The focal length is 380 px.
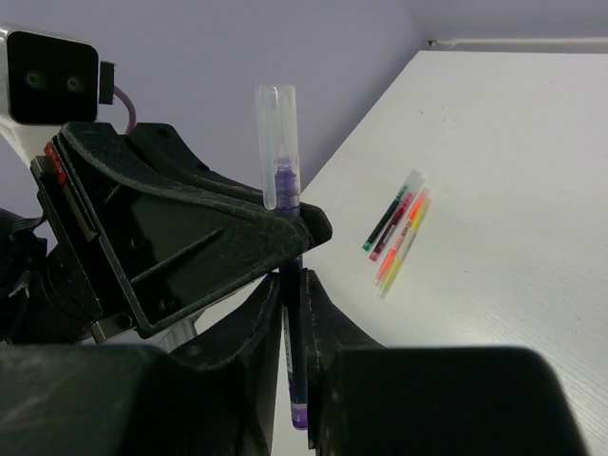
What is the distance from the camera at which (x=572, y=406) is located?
0.100 ft

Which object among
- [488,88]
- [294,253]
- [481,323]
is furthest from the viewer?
[488,88]

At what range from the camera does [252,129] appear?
2.167 ft

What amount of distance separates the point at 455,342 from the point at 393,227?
18.5 centimetres

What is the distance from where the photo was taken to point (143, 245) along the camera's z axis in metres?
0.160

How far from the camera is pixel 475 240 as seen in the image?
437 millimetres

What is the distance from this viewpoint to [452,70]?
24.57 inches

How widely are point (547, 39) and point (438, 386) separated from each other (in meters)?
0.666

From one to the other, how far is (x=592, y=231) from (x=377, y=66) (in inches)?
19.26

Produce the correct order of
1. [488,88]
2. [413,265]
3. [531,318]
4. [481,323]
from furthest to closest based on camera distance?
1. [488,88]
2. [413,265]
3. [481,323]
4. [531,318]

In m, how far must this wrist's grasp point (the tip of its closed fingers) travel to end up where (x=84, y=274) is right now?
0.095

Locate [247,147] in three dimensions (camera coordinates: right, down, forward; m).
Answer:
(-0.104, -0.148, 0.670)

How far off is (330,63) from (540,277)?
0.495 meters

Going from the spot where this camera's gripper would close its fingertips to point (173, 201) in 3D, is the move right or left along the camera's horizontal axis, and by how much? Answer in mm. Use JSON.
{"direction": "left", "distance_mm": 49}

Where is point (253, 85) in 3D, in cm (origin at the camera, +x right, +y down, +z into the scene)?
(-8.9, -24.5, 62.9)

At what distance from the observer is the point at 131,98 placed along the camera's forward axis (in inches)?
22.14

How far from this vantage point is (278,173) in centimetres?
14.7

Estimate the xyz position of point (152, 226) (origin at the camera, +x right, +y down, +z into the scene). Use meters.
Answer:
(-0.065, -0.002, 0.158)

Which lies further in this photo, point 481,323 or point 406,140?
point 406,140

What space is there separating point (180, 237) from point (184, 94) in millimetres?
510

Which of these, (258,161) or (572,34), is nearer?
(572,34)

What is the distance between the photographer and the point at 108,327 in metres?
0.163

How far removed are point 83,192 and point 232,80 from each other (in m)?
0.506

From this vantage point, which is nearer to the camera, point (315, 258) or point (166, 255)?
point (166, 255)

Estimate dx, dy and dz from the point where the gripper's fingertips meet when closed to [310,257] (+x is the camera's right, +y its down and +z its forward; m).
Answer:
(0.012, 0.025, 0.457)

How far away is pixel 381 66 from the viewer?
71.3 cm

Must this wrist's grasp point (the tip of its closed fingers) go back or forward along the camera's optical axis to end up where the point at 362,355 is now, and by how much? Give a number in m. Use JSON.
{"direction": "back", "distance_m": 0.109}
